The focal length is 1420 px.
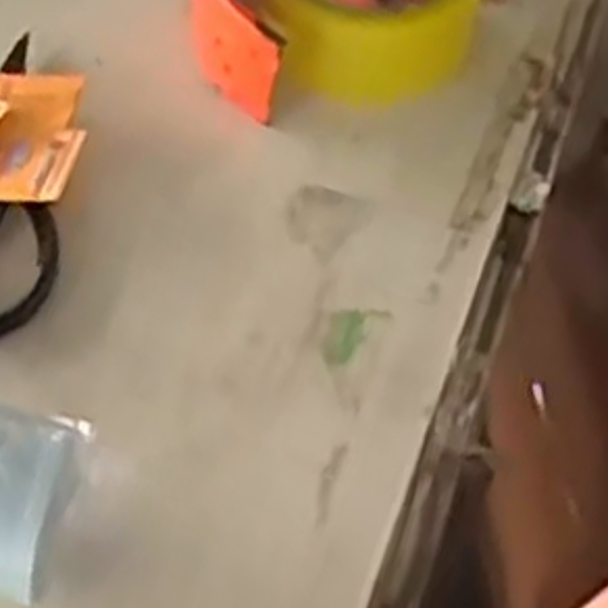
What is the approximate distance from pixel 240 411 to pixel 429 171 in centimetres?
20.0

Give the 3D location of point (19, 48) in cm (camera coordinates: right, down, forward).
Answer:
(-15.8, -14.2, 77.5)

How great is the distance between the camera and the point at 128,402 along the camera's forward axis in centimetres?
61.5

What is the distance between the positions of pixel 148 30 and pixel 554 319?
55.6cm

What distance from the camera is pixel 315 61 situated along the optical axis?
2.532 feet

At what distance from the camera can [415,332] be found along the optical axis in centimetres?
66.9

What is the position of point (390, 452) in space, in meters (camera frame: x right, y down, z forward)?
(0.037, 0.064, 0.629)

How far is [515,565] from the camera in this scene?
1.25m

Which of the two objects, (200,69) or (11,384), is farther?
(200,69)

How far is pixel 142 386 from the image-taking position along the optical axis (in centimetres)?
62.4

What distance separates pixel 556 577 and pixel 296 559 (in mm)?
706

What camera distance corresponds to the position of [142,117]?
75.6 centimetres

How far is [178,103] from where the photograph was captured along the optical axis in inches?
30.47

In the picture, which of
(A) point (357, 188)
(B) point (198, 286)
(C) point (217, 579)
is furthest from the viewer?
(A) point (357, 188)

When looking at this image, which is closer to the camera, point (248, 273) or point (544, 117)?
point (248, 273)

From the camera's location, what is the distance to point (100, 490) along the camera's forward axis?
571mm

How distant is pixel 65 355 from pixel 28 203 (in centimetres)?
8.7

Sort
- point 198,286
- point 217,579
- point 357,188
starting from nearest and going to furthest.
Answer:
point 217,579 → point 198,286 → point 357,188

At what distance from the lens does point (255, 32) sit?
0.72 m

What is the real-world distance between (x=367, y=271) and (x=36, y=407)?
0.18 metres

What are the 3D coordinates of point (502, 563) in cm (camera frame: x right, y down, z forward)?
(16.7, 21.8, 124.8)

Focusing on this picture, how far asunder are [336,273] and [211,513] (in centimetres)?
15.9

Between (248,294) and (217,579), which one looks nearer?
(217,579)
